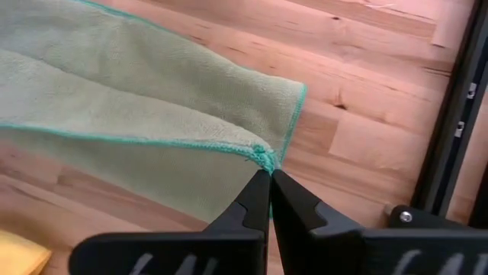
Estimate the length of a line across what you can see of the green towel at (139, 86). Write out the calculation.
Real span ≈ 16.9 cm
Opposite edges: (103, 178), (162, 29)
Span in pixels = sqrt((162 - 103)^2 + (178 - 29)^2) = 160 px
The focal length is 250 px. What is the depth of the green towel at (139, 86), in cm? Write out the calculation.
Depth = focal length * real span / span in pixels = 250 * 16.9 / 160 = 26.4 cm
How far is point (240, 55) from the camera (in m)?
0.25
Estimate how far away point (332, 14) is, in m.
0.25
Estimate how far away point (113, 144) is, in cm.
25.7
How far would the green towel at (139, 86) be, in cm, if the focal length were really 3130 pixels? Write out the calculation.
Depth = focal length * real span / span in pixels = 3130 * 16.9 / 160 = 330.6 cm
